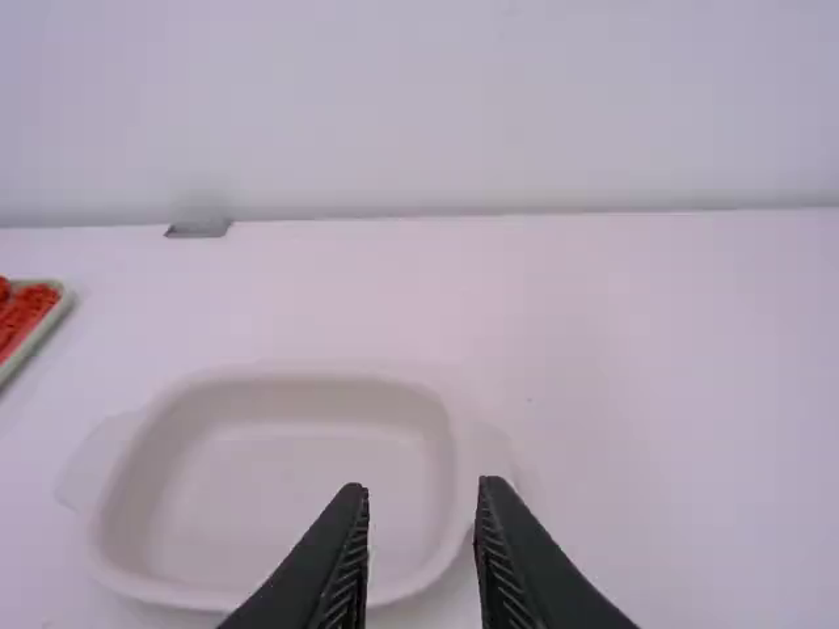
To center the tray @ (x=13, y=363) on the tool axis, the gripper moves 30.7 cm to the left and 12.3 cm down.
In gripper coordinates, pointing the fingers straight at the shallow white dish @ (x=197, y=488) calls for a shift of 13.5 cm to the left and 15.0 cm down.
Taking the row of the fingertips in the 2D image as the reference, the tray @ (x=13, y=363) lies above it.
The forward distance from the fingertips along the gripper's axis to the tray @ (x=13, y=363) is 25.7 cm.
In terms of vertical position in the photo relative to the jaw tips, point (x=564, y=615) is further down.
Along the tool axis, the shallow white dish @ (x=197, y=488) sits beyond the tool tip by 15.9 cm.
